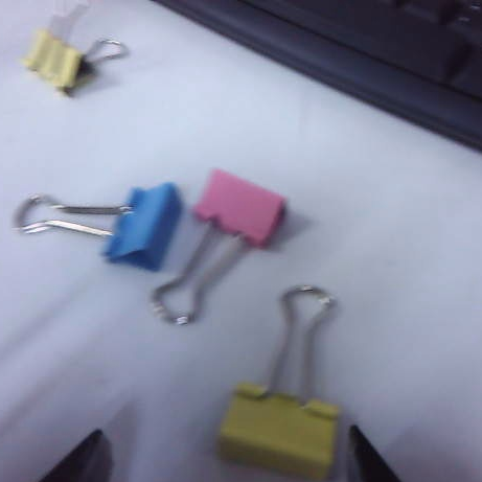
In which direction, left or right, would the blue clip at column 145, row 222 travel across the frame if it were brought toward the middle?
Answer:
Right.
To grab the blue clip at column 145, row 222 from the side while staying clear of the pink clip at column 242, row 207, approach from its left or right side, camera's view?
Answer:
Left.
